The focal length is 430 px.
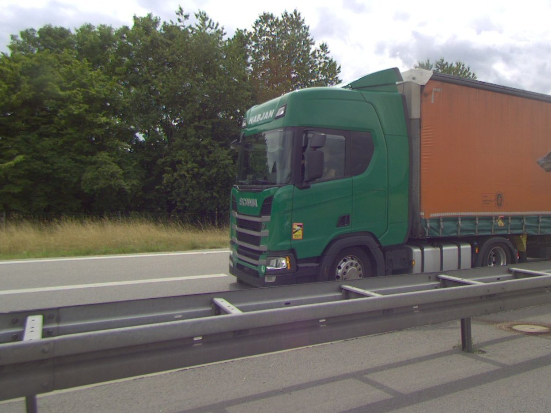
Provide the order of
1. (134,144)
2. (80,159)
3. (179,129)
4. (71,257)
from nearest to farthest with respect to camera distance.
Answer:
1. (71,257)
2. (80,159)
3. (179,129)
4. (134,144)

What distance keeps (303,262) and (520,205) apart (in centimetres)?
497

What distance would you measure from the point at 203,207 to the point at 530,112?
2295 cm

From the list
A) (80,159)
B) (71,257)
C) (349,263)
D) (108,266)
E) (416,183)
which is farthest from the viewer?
(80,159)

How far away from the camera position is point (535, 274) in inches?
181

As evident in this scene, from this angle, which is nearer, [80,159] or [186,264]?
[186,264]

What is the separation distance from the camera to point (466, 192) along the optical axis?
27.8ft

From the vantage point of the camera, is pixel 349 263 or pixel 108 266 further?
pixel 108 266

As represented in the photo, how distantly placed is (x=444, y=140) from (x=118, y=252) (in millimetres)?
9057

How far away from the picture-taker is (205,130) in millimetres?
29558

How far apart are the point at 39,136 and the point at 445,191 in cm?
2525

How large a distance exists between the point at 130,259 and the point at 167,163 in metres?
20.9

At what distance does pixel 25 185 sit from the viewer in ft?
86.6

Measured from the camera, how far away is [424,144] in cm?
801

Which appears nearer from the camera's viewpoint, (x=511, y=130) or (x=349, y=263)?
(x=349, y=263)

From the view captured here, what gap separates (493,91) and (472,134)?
3.47 ft

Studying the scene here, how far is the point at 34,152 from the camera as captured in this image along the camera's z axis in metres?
25.6

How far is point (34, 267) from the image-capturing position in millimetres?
9867

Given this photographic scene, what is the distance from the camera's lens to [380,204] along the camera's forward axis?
7.59 meters

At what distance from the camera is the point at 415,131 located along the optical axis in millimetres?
7879

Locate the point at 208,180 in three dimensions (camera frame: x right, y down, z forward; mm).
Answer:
(-4286, -1637, 28339)

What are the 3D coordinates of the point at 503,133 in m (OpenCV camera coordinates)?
(4.82, -1.48, 8.88)

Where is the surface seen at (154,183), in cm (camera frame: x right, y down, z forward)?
(-839, -159, 3087)
